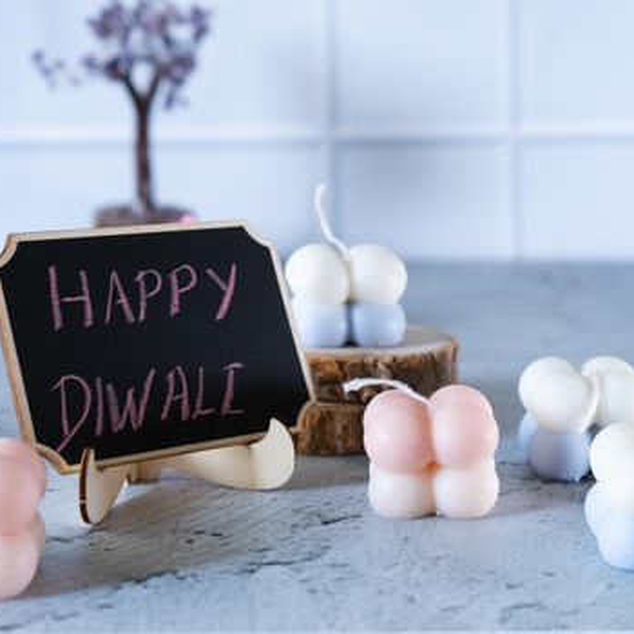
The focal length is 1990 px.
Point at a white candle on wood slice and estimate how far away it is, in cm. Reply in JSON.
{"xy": [346, 290], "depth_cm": 61.9}
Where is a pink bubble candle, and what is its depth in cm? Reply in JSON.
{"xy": [430, 451], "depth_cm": 53.8}
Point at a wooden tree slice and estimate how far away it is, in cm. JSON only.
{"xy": [375, 363], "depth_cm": 60.8}
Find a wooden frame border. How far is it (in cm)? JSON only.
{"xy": [124, 230], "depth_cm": 56.0}
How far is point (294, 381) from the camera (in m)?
0.575
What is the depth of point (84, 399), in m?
0.538
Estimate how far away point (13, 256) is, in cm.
53.8
